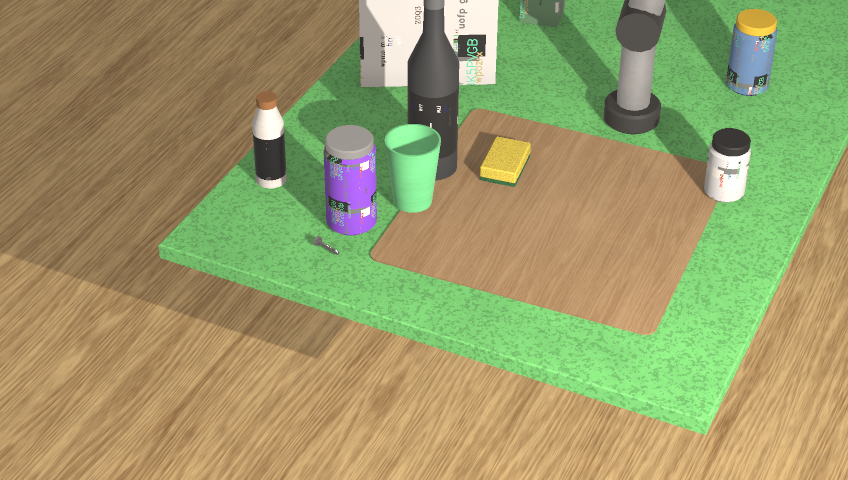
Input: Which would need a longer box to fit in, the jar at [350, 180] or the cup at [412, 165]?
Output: It's the jar.
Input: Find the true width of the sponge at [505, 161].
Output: Around 0.06 meters, I'd say.
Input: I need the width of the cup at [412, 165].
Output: Around 0.07 meters across.
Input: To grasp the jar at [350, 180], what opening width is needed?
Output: About 0.07 meters.
